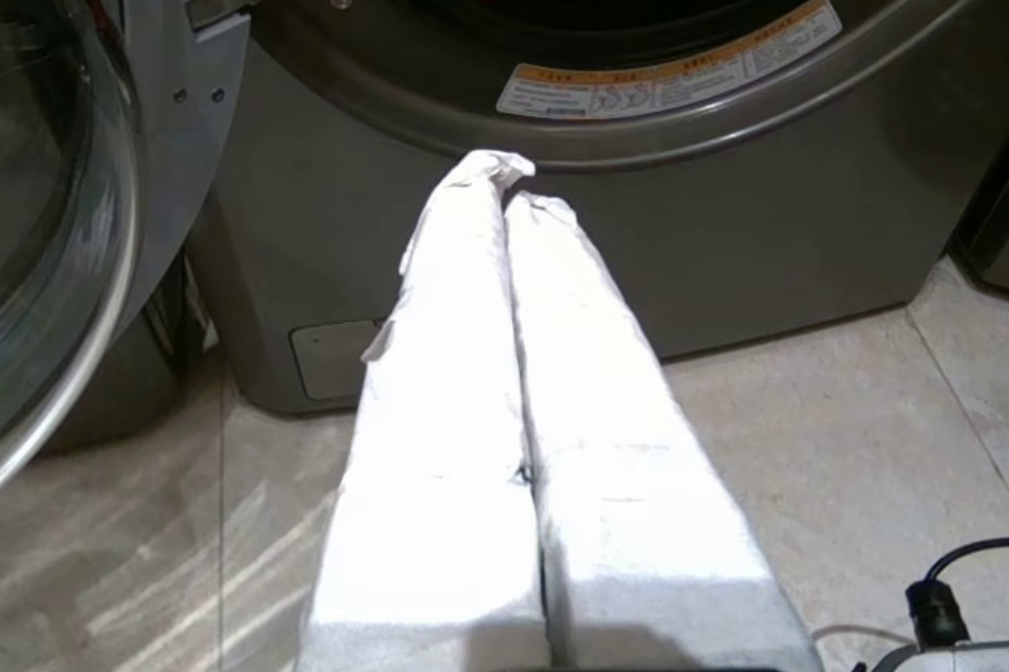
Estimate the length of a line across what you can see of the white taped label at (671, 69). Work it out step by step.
Actual size ≈ 23.4 cm
Edge pixels: (499, 109), (839, 30)
Size in the image = √((839 − 499)² + (109 − 30)²) = 349 px
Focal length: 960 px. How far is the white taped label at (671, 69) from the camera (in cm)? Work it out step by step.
Distance = focal length × actual size ÷ size in the image = 960 × 23.4 ÷ 349 = 64.4 cm
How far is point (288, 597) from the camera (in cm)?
75.5
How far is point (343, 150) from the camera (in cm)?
60.9
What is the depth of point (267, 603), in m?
0.754
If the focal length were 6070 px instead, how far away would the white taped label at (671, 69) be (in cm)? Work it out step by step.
Distance = focal length × actual size ÷ size in the image = 6070 × 23.4 ÷ 349 = 407.0 cm
